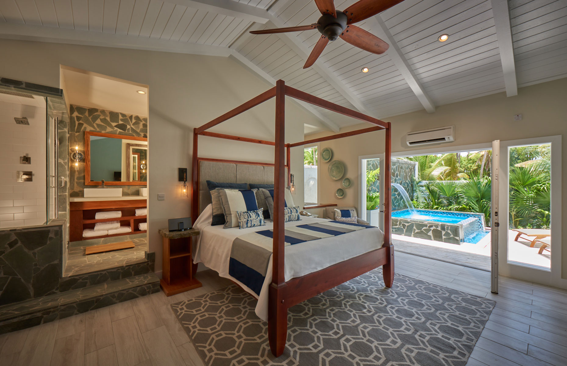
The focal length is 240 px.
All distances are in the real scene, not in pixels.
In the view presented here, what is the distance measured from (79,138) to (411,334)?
5.91 metres

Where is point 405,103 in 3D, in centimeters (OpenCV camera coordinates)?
(227, -148, 454)

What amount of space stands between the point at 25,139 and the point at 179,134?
1.69 meters

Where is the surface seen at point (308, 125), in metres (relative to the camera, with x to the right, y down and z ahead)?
(0.56, -1.31, 5.53)

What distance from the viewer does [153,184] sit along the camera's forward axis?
11.2 ft

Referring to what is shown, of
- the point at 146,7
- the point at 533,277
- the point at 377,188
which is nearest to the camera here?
the point at 146,7

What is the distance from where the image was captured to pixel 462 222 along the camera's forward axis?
5730 millimetres

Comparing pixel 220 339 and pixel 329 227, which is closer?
pixel 220 339

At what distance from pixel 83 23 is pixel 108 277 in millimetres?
2967

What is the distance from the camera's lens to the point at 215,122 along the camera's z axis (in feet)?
10.3

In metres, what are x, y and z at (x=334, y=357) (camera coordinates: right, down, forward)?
(0.40, 1.36, 1.90)

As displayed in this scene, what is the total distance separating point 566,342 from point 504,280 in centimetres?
157

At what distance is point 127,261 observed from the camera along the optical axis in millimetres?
3309

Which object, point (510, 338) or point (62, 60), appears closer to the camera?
point (510, 338)

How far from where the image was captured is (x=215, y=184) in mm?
3709

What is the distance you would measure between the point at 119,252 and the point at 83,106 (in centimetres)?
285

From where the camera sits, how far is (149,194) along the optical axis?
3.37m

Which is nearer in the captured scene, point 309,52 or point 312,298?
point 312,298

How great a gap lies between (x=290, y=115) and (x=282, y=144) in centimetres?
331

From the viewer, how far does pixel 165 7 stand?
8.96 feet

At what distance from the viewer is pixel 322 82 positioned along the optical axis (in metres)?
4.59

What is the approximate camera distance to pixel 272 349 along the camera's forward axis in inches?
76.2

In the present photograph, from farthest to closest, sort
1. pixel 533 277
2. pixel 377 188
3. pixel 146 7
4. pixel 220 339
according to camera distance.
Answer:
pixel 377 188
pixel 533 277
pixel 146 7
pixel 220 339
